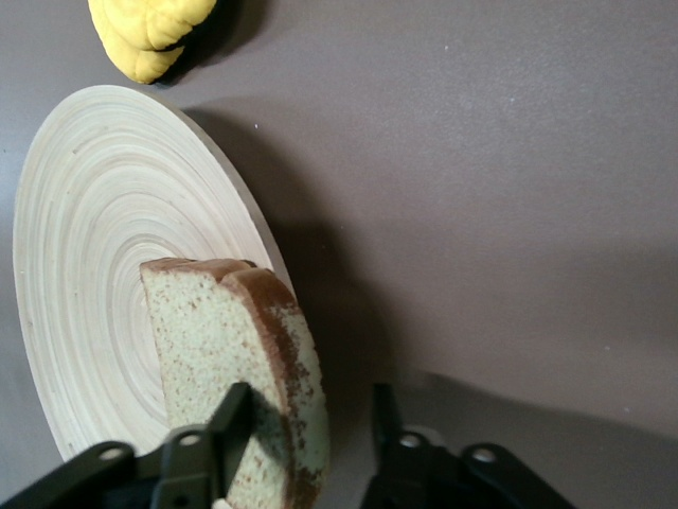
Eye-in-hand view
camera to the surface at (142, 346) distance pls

approximately 28.1 centimetres

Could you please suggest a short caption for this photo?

Gripper reaching toward sliced bread

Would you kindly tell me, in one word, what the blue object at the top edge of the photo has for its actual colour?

Yellow

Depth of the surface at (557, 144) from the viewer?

approximately 13.6 centimetres

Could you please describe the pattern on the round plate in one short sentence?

It has fine concentric rings, like a coiled or wood-grain pattern.

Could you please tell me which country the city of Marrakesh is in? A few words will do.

It is in Morocco

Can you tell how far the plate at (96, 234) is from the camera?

approximately 28.1 centimetres

